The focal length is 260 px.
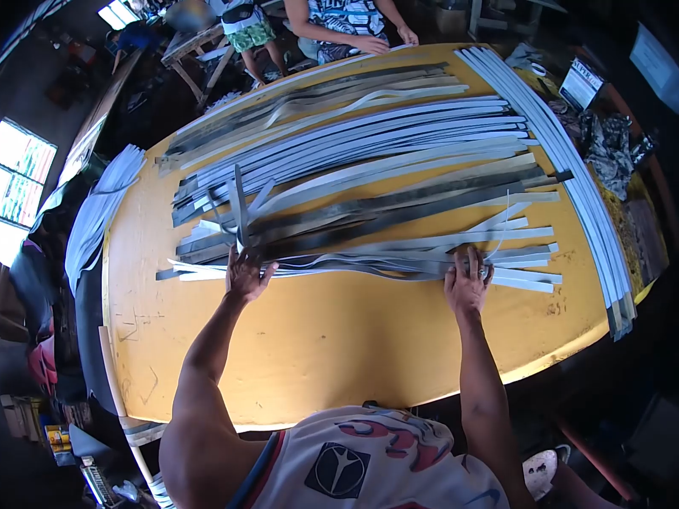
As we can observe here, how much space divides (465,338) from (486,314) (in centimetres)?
12.2

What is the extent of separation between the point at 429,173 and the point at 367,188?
0.554 feet

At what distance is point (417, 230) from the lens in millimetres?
606

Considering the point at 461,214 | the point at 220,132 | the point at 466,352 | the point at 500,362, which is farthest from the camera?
the point at 220,132

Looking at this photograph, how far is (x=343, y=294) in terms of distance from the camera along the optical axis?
0.604m

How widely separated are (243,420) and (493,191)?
92.6 cm

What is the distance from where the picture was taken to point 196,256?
2.340 ft

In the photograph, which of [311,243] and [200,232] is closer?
[311,243]

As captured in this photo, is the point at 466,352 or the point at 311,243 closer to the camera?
the point at 466,352

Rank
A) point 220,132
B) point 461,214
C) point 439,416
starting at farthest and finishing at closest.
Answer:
point 220,132 > point 439,416 > point 461,214

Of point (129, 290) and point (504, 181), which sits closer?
point (504, 181)

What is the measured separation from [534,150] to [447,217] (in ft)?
1.371

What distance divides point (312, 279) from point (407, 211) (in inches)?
11.22

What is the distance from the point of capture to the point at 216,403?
0.894 feet

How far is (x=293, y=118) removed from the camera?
2.561ft

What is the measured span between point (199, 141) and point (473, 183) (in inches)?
37.79

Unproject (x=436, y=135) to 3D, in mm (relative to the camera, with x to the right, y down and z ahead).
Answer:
(271, -336, 639)

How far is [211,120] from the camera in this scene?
0.870m

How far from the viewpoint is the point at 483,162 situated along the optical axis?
2.028 ft

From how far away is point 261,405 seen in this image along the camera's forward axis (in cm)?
58.2

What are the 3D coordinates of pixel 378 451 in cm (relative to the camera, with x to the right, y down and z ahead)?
(4.1, 20.1, 21.0)

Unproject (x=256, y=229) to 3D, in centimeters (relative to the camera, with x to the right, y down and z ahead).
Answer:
(-23.0, -7.2, 70.4)

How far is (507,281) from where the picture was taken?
52.8 centimetres
